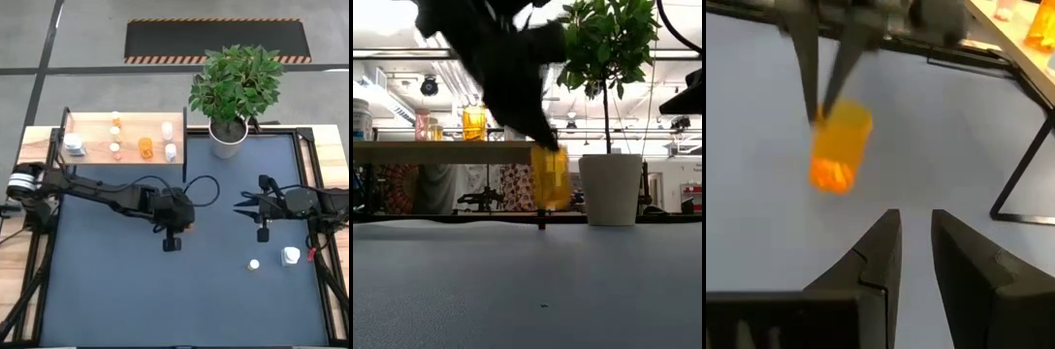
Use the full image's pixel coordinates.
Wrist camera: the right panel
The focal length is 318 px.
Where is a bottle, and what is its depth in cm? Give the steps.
Position in the image: (839, 147)
Opposite edges: (824, 191), (851, 102)
Apparent size = √((851 - 824)² + (191 - 102)²) = 93 px
Actual size ≈ 7.3 cm
Depth = focal length · actual size / apparent size = 318 · 7.3 / 93 = 25.0 cm
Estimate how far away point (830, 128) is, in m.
0.234
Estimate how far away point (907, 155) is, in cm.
39.2
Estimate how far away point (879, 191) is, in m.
0.335
